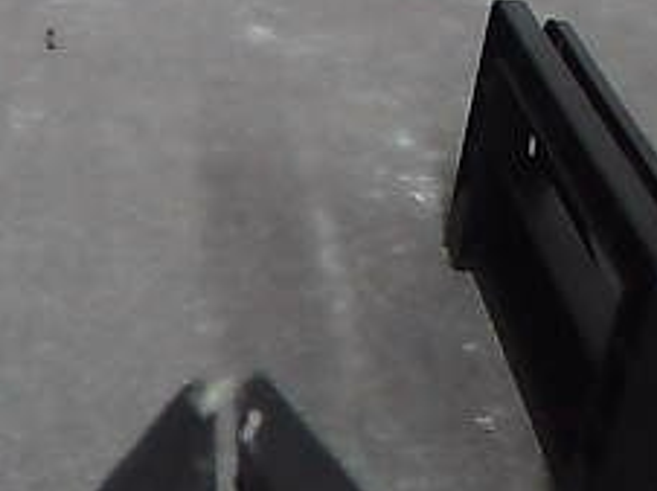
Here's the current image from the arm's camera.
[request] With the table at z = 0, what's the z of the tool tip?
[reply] 13.1 cm
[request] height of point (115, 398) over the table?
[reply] 0.0 cm
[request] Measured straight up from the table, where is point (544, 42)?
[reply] 7.8 cm
